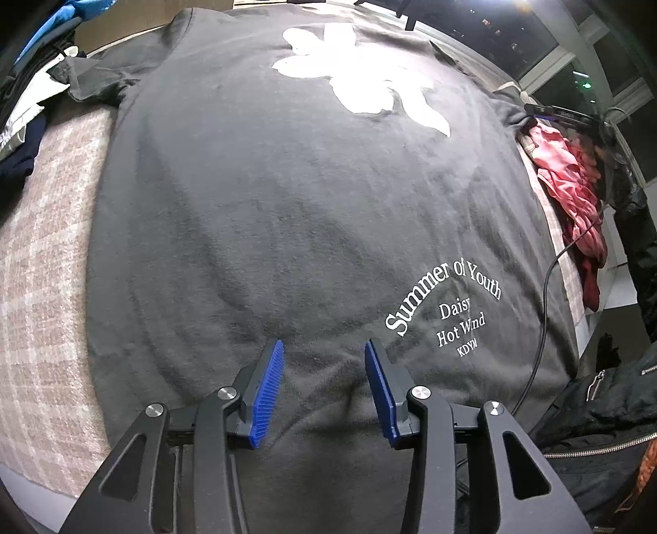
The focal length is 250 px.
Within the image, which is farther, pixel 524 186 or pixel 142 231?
pixel 524 186

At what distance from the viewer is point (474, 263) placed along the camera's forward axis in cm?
14.5

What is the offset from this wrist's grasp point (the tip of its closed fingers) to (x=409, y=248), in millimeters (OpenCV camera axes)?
(50, -49, 3)

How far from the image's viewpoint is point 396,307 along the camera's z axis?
0.12 m

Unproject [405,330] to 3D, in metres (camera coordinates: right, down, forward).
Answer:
(0.043, 0.029, 0.120)

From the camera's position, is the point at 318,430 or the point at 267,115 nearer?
the point at 318,430

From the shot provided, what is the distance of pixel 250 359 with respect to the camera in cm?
10.2

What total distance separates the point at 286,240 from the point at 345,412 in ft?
0.28

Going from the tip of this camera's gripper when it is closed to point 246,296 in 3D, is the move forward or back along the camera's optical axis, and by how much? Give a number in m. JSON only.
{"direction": "back", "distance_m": 0.023}

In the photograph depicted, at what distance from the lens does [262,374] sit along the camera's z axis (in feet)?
0.26

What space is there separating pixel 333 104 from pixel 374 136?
0.04 m

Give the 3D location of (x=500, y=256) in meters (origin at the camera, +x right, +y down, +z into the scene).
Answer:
(0.138, -0.013, 0.156)

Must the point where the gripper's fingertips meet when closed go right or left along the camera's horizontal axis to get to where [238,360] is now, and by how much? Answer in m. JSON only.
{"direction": "left", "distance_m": 0.037}

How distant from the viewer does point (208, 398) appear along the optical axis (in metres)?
0.06

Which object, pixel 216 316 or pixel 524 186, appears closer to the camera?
pixel 216 316

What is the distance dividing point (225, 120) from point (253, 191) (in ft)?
0.20

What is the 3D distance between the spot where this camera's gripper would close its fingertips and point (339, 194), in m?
0.08

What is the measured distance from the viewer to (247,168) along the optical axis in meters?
0.12

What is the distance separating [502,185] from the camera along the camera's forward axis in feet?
0.60

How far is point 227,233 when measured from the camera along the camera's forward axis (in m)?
0.11

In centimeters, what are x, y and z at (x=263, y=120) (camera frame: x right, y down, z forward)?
(-3.7, -9.6, 13.3)

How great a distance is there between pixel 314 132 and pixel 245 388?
146mm

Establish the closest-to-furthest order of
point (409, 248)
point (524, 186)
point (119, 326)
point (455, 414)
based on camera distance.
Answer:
1. point (455, 414)
2. point (119, 326)
3. point (409, 248)
4. point (524, 186)

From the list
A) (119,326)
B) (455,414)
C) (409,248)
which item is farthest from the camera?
(409,248)

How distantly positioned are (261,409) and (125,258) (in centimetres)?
10.1

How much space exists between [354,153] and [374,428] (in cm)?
15.8

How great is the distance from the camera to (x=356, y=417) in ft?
0.34
